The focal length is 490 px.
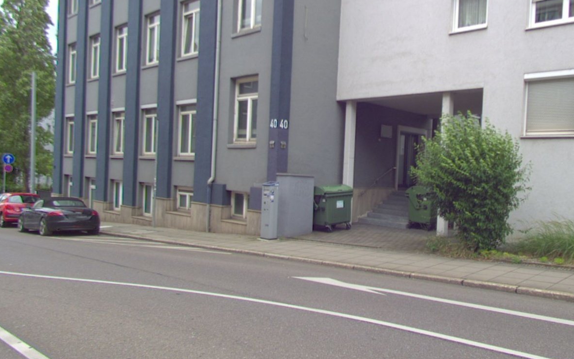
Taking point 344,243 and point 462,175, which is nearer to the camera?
point 462,175

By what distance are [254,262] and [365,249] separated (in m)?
2.83

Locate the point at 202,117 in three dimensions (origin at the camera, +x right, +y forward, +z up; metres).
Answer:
(-2.98, 18.18, 2.17)

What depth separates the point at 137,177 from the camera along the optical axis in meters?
22.5

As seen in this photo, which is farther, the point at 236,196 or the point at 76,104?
the point at 76,104

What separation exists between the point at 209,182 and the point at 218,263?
702cm

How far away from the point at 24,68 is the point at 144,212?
76.3 ft

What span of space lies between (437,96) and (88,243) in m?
11.9

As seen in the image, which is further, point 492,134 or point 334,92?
point 334,92

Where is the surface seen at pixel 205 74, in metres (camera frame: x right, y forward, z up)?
(-2.88, 18.14, 3.68)

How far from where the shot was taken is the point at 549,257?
959 cm

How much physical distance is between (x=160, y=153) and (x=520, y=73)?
46.6 feet

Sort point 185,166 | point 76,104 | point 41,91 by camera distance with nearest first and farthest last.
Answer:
1. point 185,166
2. point 76,104
3. point 41,91

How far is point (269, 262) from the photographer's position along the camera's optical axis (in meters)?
11.2

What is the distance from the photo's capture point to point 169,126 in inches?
791

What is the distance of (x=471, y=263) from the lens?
9660mm

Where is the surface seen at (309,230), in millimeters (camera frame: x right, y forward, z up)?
(738, 15312, -1549)

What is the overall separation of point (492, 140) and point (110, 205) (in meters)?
19.4

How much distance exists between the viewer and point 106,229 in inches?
818

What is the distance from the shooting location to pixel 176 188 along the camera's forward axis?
2017 centimetres

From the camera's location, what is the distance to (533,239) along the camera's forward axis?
1013cm

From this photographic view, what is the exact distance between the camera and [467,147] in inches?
408

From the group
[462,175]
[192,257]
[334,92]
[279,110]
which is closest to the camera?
[462,175]
